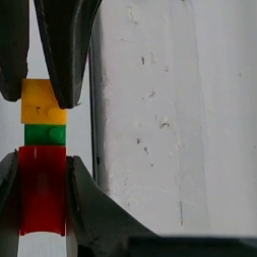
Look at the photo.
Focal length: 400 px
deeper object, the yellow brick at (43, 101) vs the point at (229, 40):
point at (229, 40)
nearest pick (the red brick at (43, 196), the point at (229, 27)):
red brick at (43, 196)
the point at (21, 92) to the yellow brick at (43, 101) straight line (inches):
0.3
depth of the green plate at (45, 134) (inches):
5.4
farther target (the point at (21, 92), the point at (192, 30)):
point at (192, 30)
